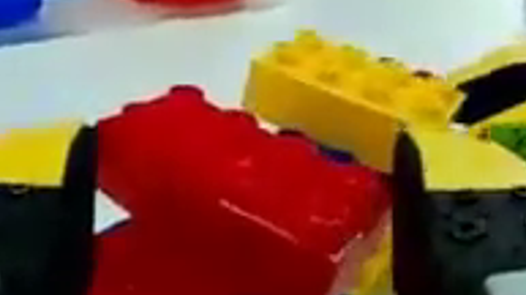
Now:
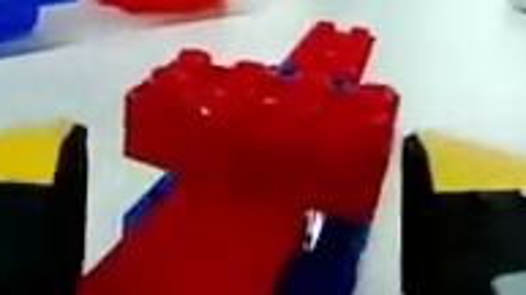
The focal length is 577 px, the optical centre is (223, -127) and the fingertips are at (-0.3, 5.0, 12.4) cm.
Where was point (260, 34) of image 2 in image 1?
[270, 34]
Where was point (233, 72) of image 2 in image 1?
[218, 116]
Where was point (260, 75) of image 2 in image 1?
[244, 124]
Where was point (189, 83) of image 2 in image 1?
[168, 126]
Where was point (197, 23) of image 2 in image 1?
[206, 19]
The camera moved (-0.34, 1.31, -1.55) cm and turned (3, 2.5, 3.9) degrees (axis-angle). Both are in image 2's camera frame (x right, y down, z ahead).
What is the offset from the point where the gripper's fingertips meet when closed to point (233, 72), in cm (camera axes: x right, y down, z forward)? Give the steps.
In image 1: (218, 116)
Lens distortion: large, but it has little effect on this depth
Without the rotation = (218, 116) rotated by (-3, -2.5, -3.9) degrees = (210, 153)
Disparity in y = 153 - 72 = 81 px
Pixels from centre = 153 - (-127) = 280 px
Depth = (focal length * move down - pixels from centre * move ahead) / disparity = (577 * 1.31 - 280 * (-1.55)) / 81 = (755.87 - (-434)) / 81 = 1189.87 / 81 = 14.7 cm
Right of the camera: about 0.3 cm
Down from the camera: about 5.3 cm
Offset = (right, down, depth) - fingertips = (0.3, 5.3, 14.7) - (-0.3, 5.0, 12.4) = (0.6, 0.3, 2.3) cm
Is that point where the fingertips would close? no
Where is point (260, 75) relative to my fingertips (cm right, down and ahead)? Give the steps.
In image 1: (244, 124)
Lens distortion: too large to triangulate
Depth by eye: about 14.3 cm
Right of the camera: about 1.0 cm
Down from the camera: about 5.2 cm
Offset = (right, down, depth) - fingertips = (1.0, 5.2, 14.3) - (-0.3, 5.0, 12.4) = (1.3, 0.2, 1.9) cm
Is that point where the fingertips would close? no
